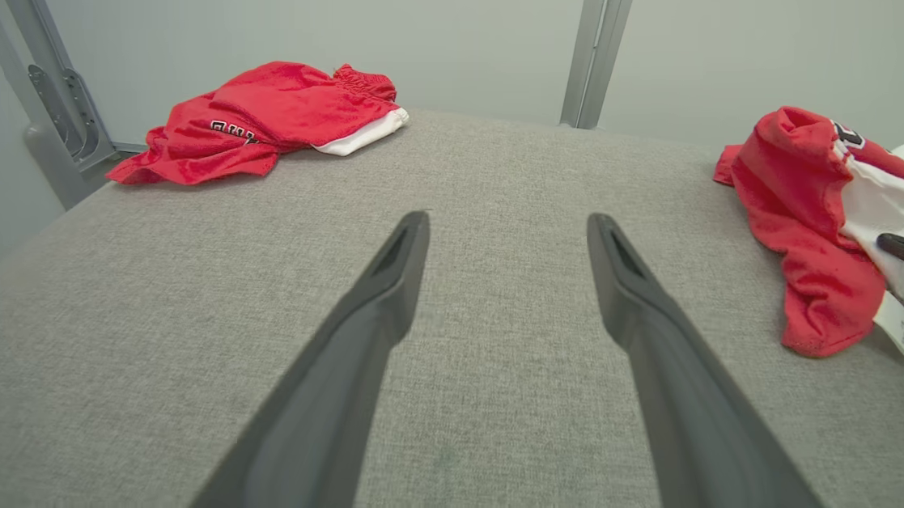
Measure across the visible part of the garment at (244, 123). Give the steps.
Physical size ≈ 23.4 cm
Opposite edges: (148, 147), (394, 88)
Apparent size = √((394 − 148)² + (147 − 88)²) = 253 px
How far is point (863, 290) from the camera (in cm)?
21.4
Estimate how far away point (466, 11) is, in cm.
65.3
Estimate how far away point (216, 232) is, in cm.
24.4
